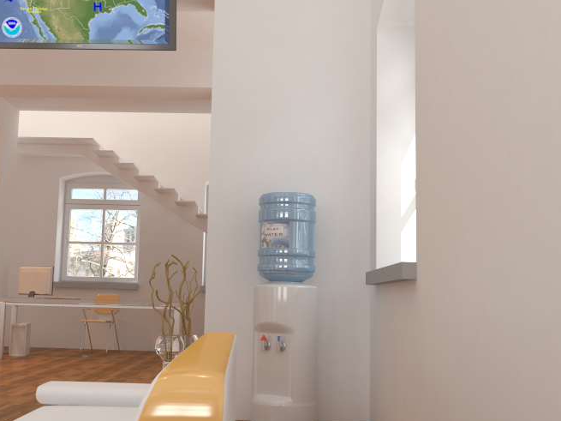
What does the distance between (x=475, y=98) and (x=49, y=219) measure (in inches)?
392

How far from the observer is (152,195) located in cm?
1104

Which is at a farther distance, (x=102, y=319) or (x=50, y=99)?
(x=102, y=319)

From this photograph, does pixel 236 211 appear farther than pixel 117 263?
No

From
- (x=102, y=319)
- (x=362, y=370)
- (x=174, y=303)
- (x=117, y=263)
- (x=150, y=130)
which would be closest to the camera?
(x=362, y=370)

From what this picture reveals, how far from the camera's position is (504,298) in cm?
231

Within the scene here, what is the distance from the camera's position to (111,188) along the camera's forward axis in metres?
12.0

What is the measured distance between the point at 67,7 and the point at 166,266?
6.46ft

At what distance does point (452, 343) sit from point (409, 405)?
93 centimetres

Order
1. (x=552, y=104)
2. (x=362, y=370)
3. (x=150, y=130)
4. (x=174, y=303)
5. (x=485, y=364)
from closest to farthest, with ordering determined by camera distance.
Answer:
(x=552, y=104), (x=485, y=364), (x=362, y=370), (x=174, y=303), (x=150, y=130)

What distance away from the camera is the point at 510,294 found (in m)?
2.25

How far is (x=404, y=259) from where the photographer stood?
16.3 ft

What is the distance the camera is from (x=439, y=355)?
312 centimetres

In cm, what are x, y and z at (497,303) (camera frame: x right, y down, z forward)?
(66, 28, 238)

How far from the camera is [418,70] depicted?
12.1 ft

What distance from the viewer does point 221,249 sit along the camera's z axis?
17.2 feet

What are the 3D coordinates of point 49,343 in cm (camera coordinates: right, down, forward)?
(-353, 203, 1141)

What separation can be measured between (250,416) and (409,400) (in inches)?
65.8

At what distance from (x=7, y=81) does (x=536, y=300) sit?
7001 mm

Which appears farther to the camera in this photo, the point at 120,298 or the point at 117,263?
the point at 117,263

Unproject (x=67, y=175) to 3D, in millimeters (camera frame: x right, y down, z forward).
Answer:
(-3347, -551, 11730)

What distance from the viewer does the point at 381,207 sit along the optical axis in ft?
16.4

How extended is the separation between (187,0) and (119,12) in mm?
558
